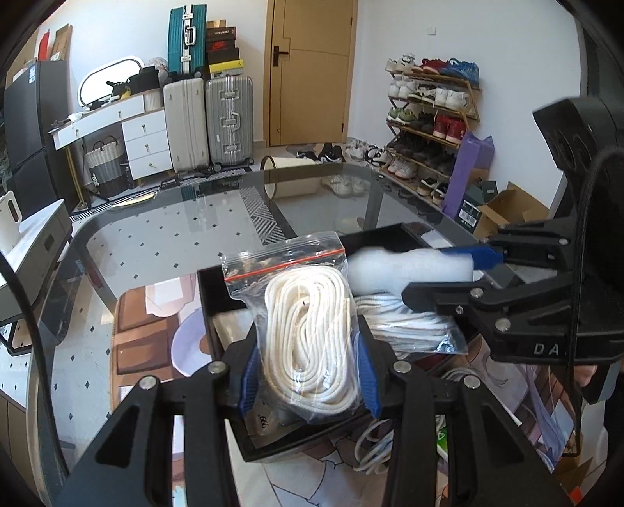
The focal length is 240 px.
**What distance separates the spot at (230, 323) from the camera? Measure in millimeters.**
144 mm

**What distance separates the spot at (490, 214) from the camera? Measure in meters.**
0.931 m

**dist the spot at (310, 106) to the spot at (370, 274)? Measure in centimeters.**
242.3 cm

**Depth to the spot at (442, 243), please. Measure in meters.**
0.314 m

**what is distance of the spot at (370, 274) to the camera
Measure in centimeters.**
16.3 cm

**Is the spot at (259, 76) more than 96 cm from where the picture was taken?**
yes

